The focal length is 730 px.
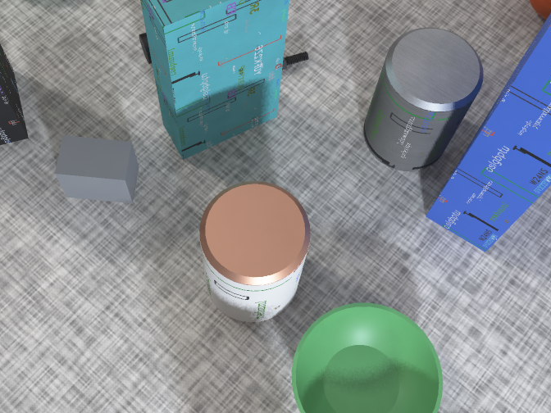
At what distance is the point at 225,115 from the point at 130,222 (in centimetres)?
11.6

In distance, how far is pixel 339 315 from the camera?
1.797ft

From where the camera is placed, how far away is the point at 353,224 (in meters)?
0.606

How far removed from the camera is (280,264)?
47.4cm

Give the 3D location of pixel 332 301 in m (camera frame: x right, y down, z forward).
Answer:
(0.045, 0.075, 0.580)

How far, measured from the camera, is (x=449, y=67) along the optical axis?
0.539m

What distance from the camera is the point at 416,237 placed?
0.604 m

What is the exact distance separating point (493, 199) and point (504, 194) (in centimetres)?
1.5

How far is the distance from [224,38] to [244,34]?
0.017 metres

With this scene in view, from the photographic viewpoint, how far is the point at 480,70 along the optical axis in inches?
21.31

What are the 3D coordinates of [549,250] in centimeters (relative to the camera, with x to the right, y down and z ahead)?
(22.9, 3.7, 60.6)

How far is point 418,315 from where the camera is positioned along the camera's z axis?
57.8cm

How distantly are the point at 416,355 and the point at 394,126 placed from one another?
17.6 centimetres

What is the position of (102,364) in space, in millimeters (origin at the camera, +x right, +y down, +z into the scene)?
(-131, 119, 552)

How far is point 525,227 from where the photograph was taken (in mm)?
613

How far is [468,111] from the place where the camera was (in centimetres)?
65.3

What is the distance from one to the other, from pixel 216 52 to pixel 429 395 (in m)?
0.290
